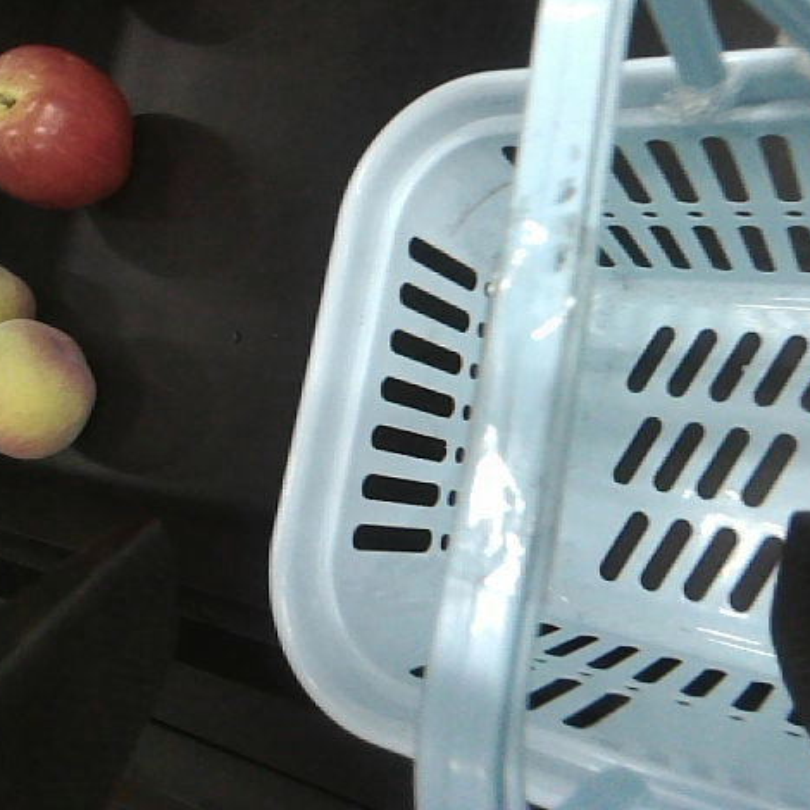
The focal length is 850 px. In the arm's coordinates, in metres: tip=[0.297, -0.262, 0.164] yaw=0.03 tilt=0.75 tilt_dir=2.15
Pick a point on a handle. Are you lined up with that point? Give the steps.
Handle: at (535, 328)
Going straight down, the gripper lands at: (480, 572)
Error right in the picture ~ 0.009 m
Error up in the picture ~ 0.035 m
Picture right, in the arm's axes = (cos(yaw), sin(yaw)) = (cos(0.03), sin(0.03)) = (1.000, 0.030)
Picture up, in the arm's axes = (-sin(yaw), cos(yaw)) = (-0.030, 1.000)
Move = error right * picture right + error up * picture up = 0.009 * (1.000, 0.030) + 0.035 * (-0.030, 1.000) = (0.008, 0.035) m
Target = tip + move = (0.297, -0.262) + (0.008, 0.035) = (0.305, -0.227) m
Distance to move = sqrt(0.008**2 + 0.035**2) = 0.036 m
Lined up (within 0.02 m)? 0.036 >= 0.02, so no
